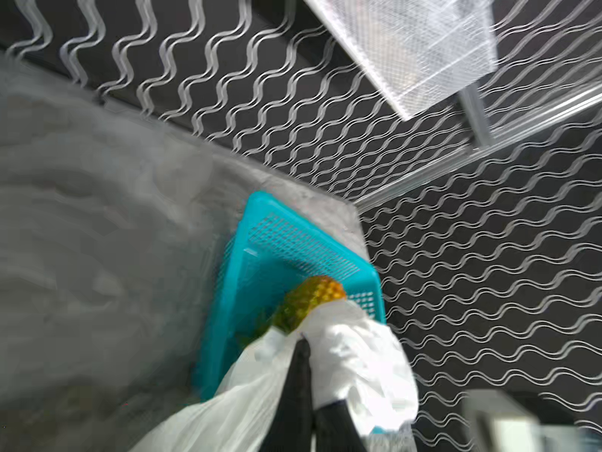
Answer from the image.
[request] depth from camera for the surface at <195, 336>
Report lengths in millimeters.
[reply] Around 343 mm.
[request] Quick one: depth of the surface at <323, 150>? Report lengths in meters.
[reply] Around 0.58 m.
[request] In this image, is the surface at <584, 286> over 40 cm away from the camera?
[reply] Yes.
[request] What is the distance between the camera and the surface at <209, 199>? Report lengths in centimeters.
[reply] Around 42 cm.
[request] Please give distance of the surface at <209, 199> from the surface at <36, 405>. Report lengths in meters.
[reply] Around 0.27 m.
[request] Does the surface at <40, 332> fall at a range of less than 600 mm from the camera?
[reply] Yes.
